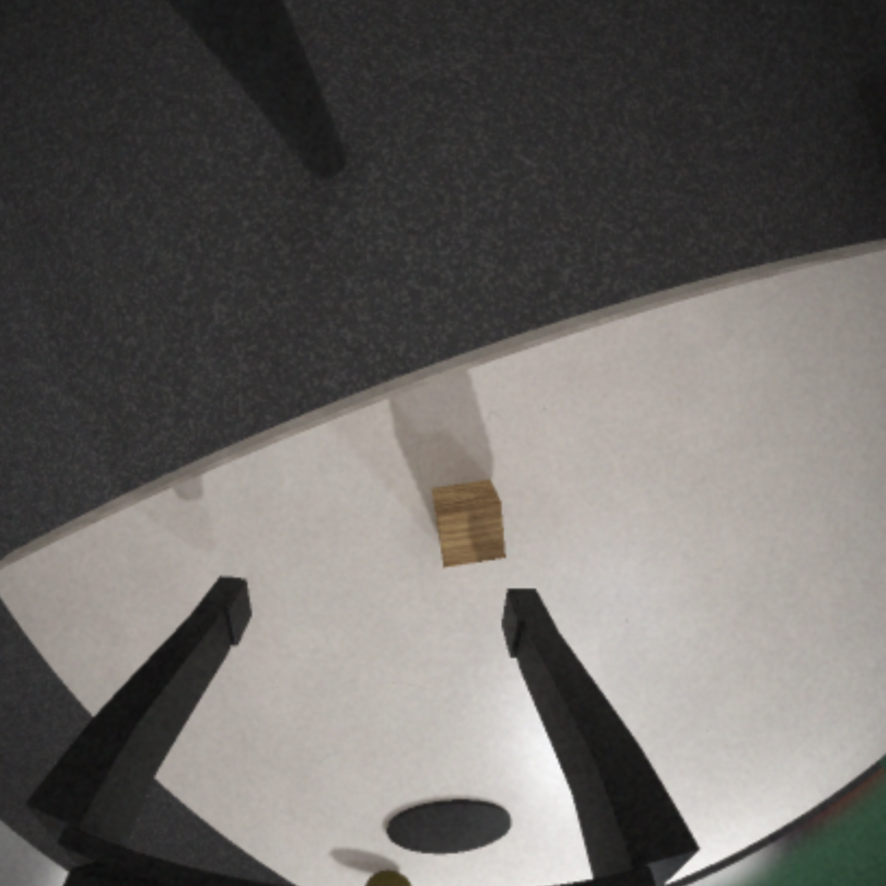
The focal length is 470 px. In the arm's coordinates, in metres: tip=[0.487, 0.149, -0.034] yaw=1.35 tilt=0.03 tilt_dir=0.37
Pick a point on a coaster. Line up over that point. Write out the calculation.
Coaster: at (448, 826)
Spot straight below the gripper: (377, 573)
Gap right in the image ≈ 0.048 m
Gap up in the image ≈ -0.228 m
Image right, in the arm's axes = (cos(yaw), sin(yaw)) = (cos(1.35), sin(1.35)) = (0.219, 0.976)
Image up, in the arm's axes = (-sin(yaw), cos(yaw)) = (-0.976, 0.219)
Move = gap right × image right + gap up × image up = 0.048 × (0.219, 0.976) + (-0.228) × (-0.976, 0.219) = (0.233, -0.003) m
New position = tip + move = (0.487, 0.149) + (0.233, -0.003) = (0.720, 0.146) m
Distance to move = √(0.233² + (-0.003)²) = 0.233 m
Lined up already (within 0.02 m)? 0.233 ≥ 0.02, so no
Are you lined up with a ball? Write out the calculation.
Ball: at (387, 884)
Spot straight below the gripper: (377, 573)
Gap right in the image ≈ 0.004 m
Gap up in the image ≈ -0.319 m
Image right, in the arm's axes = (cos(yaw), sin(yaw)) = (cos(1.35), sin(1.35)) = (0.219, 0.976)
Image up, in the arm's axes = (-sin(yaw), cos(yaw)) = (-0.976, 0.219)
Move = gap right × image right + gap up × image up = 0.004 × (0.219, 0.976) + (-0.319) × (-0.976, 0.219) = (0.312, -0.066) m
New position = tip + move = (0.487, 0.149) + (0.312, -0.066) = (0.799, 0.083) m
Distance to move = √(0.312² + (-0.066)²) = 0.319 m
Lined up (within 0.02 m)? 0.319 ≥ 0.02, so no
